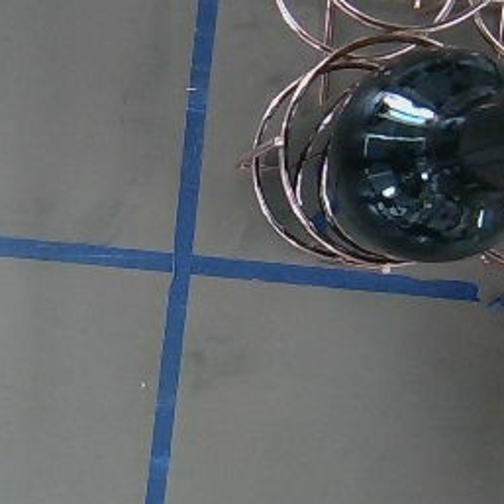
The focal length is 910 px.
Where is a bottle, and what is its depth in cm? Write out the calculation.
Position in the image: (446, 148)
Edges: (486, 249), (497, 65)
Apparent size = sqrt((497 - 486)^2 + (249 - 65)^2) = 184 px
Actual size ≈ 5.9 cm
Depth = focal length * actual size / apparent size = 910 * 5.9 / 184 = 29.2 cm
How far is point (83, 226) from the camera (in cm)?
45.9
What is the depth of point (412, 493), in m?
0.477
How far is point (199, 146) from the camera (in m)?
0.456
